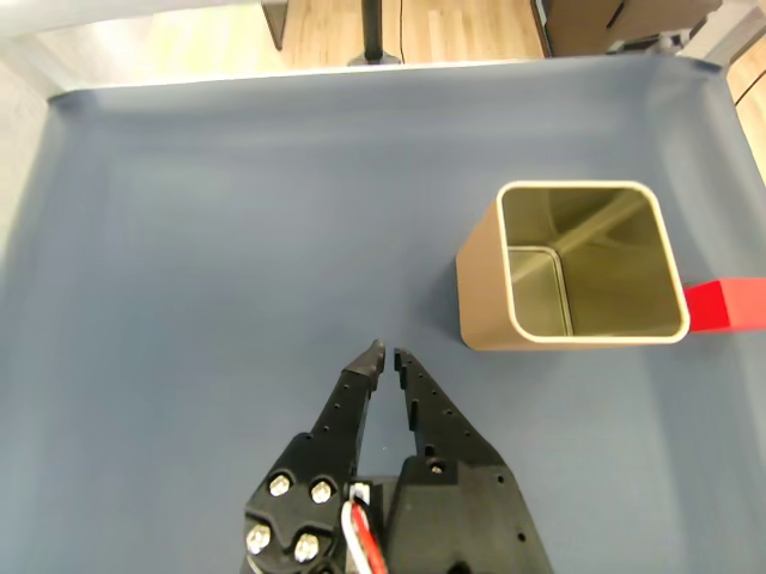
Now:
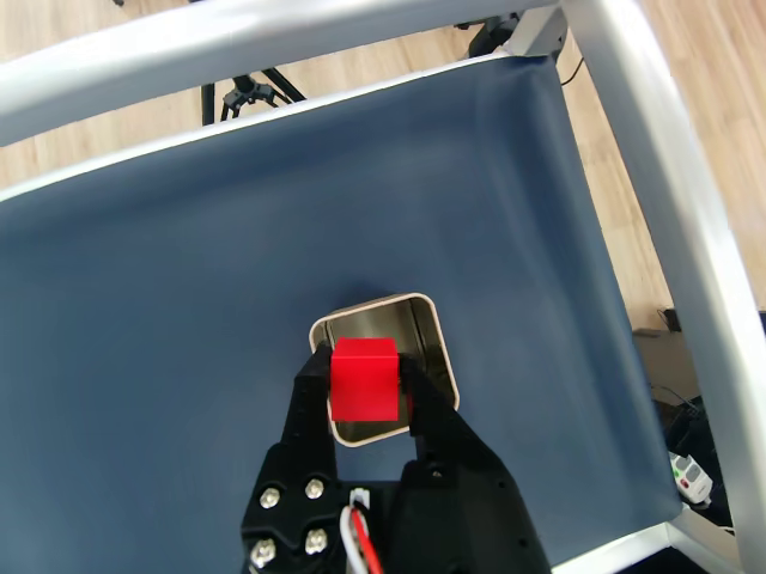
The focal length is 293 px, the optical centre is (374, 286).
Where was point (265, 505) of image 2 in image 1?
on the gripper
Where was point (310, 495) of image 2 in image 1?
on the gripper
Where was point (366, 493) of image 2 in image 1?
on the gripper
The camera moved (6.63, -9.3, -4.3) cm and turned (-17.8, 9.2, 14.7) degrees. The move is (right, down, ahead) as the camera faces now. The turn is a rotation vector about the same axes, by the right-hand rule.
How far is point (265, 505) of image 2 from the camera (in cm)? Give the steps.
Same point in image 1: it moves with the camera, so can't triangulate
Depth by eye ≈ 7.3 cm
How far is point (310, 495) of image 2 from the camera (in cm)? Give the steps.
Same point in image 1: it moves with the camera, so can't triangulate
Depth by eye ≈ 7.6 cm
